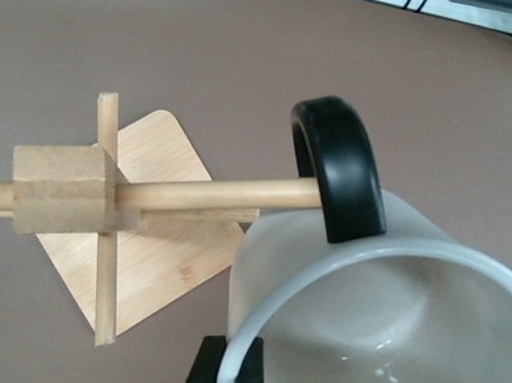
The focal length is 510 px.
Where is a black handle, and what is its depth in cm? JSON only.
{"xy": [343, 167], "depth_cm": 13.0}
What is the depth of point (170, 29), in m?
0.492
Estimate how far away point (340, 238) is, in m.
0.132
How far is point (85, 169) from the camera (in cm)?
14.9
